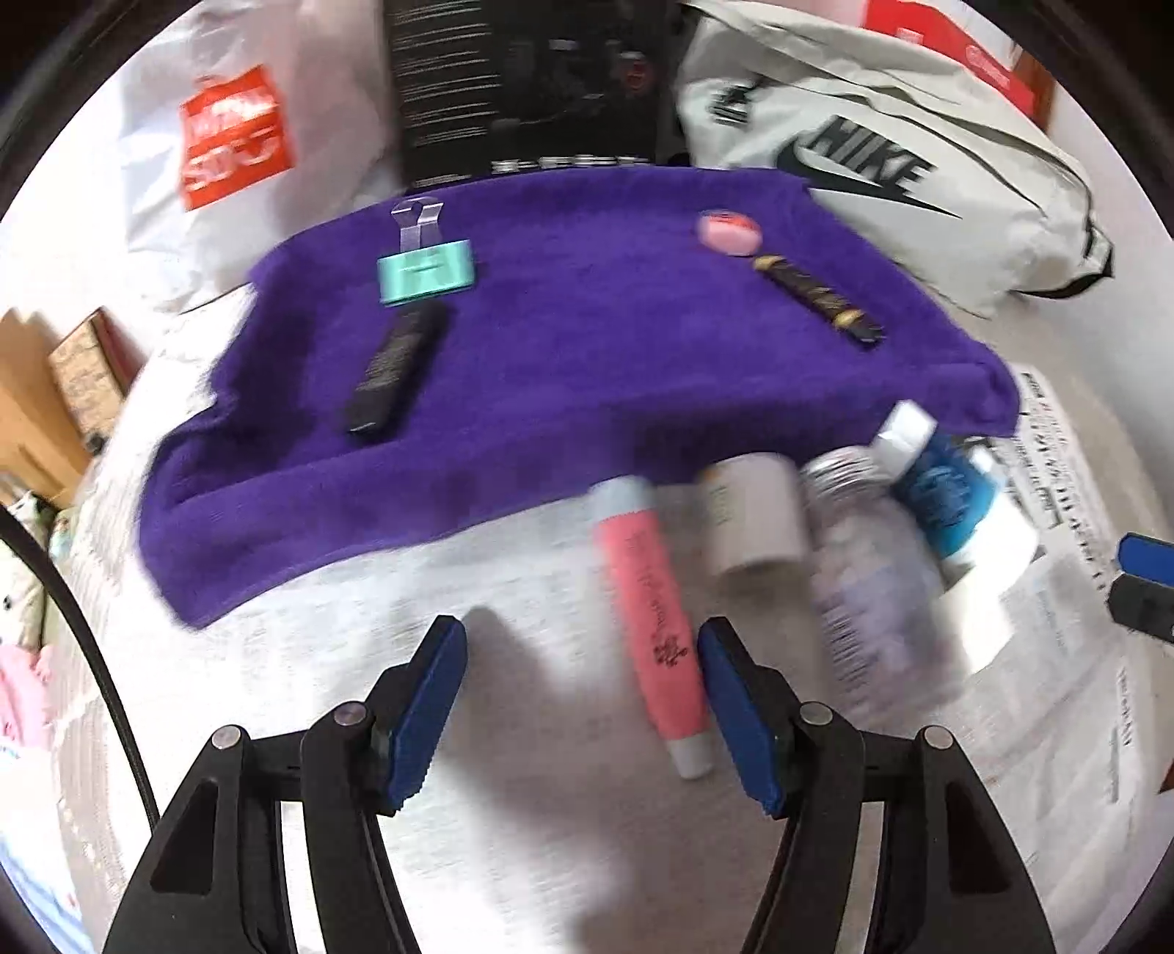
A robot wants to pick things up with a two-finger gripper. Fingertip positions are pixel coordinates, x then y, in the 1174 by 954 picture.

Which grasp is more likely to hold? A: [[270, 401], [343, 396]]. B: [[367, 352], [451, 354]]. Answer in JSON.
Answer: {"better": "B", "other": "misses"}

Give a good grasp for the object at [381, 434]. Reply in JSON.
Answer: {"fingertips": [[358, 368], [447, 367]]}

